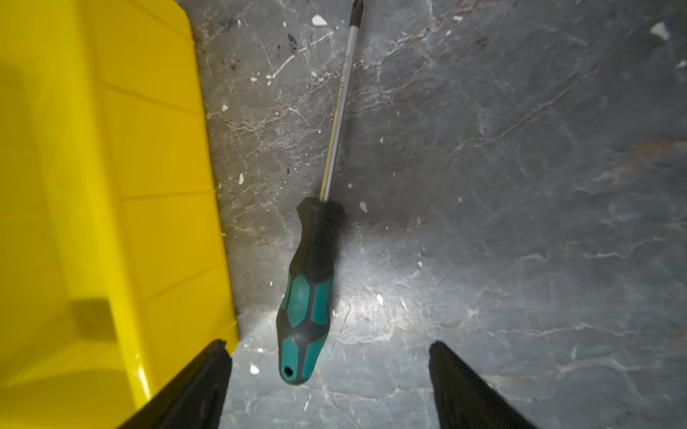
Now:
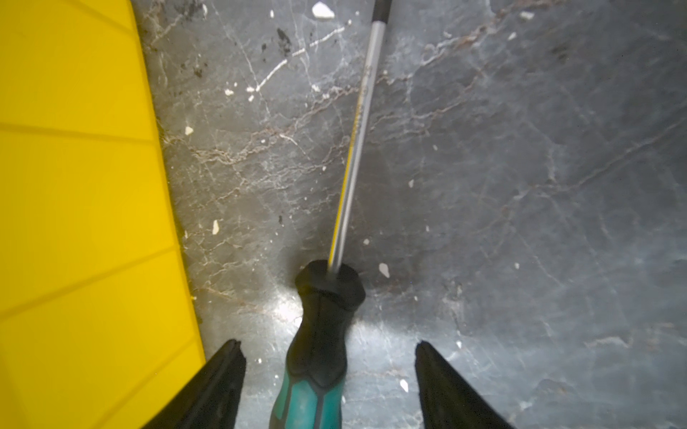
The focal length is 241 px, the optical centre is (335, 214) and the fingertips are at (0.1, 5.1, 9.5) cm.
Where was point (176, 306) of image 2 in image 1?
[212, 234]
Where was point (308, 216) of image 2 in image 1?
[308, 167]
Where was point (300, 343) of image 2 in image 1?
[299, 252]
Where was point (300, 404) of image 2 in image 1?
[298, 293]
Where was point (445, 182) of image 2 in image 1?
[406, 138]
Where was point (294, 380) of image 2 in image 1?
[294, 276]
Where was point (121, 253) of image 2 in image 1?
[180, 183]
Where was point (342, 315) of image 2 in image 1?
[329, 227]
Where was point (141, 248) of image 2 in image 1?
[191, 185]
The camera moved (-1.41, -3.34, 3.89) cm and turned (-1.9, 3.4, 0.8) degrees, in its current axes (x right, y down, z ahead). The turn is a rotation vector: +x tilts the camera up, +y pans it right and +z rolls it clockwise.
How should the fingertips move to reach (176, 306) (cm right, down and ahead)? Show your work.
In image 1: (212, 234)
Lens distortion: small
With the camera's turn undone = (212, 234) rotated by (1.9, -3.4, -0.8) degrees = (194, 228)
Shift in y = 228 - 306 = -78 px
Pixels from centre = 228 - 214 = 14 px
Depth = (focal length * move down - pixels from centre * move ahead) / shift = (241 * (-3.34) - 14 * 3.89) / (-78) = (-804.94 - 54.46) / (-78) = -859.4 / (-78) = 11.0 cm
Right of the camera ≈ -7.2 cm
Down from the camera ≈ 3.9 cm
Offset = (right, down, depth) - fingertips = (-7.2, 3.9, 11.0) - (0.1, 5.1, 9.5) = (-7.3, -1.2, 1.5) cm
If I closed now, would that point be between the fingertips? no
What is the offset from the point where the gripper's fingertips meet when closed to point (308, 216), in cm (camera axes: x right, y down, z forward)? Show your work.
In image 1: (308, 167)
Lens distortion: small
With the camera's turn undone = (308, 167) rotated by (1.9, -3.4, -0.8) degrees = (292, 159)
Shift in y = 159 - 216 = -57 px
Pixels from centre = 159 - 214 = -55 px
Depth = (focal length * move down - pixels from centre * move ahead) / shift = (241 * (-3.34) - (-55) * 3.89) / (-57) = (-804.94 - (-213.95)) / (-57) = -590.99 / (-57) = 10.4 cm
Right of the camera = (x - centre x) * depth / focal length = (308 - 335) * 10.4 / 241 = -1.2 cm
Down from the camera = (y - centre y) * depth / focal length = (216 - 214) * 10.4 / 241 = 0.1 cm
Offset = (right, down, depth) - fingertips = (-1.2, 0.1, 10.4) - (0.1, 5.1, 9.5) = (-1.3, -5.0, 0.9) cm
If I closed now, would that point be between the fingertips? no
